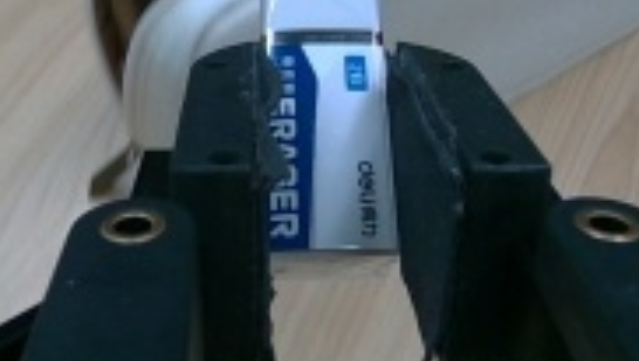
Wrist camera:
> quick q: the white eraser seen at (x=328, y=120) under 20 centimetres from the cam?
Yep
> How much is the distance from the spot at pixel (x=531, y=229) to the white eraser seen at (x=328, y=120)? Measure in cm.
3.7 centimetres
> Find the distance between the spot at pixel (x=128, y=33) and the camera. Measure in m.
0.222 metres
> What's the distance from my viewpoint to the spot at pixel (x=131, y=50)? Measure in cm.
18.3 centimetres
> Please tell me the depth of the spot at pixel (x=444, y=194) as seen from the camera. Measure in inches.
3.3 inches
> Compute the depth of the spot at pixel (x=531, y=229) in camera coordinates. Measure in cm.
8.2 centimetres
